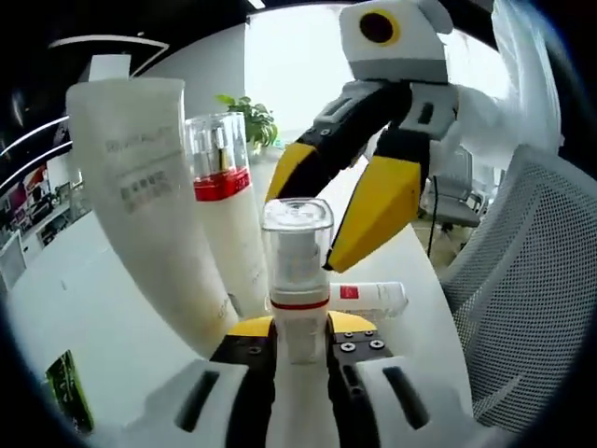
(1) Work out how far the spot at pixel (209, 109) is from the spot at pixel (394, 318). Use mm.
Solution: I get 2883 millimetres.
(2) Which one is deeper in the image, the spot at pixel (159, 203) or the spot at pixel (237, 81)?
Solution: The spot at pixel (237, 81) sits farther back.
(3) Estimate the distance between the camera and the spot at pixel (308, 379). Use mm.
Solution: 111 millimetres or so.
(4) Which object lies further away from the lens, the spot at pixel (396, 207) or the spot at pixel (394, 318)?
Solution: The spot at pixel (394, 318) is farther.
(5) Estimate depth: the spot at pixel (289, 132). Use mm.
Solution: 2244 millimetres, roughly.
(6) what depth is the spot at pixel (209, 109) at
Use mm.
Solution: Depth: 2120 millimetres.
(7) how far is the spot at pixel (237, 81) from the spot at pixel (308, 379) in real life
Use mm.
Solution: Best guess: 2791 millimetres.
